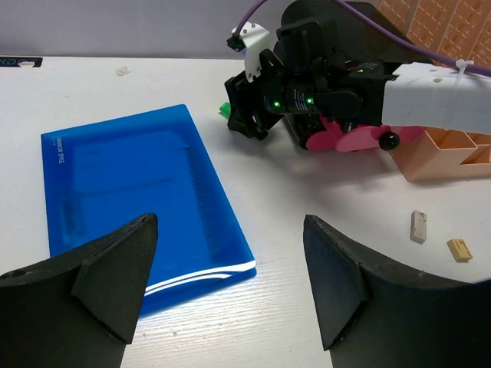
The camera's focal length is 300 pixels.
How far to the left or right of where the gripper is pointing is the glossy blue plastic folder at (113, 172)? Maybe 7.3 inches to the left.
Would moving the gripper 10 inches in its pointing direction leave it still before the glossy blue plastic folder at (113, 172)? No.
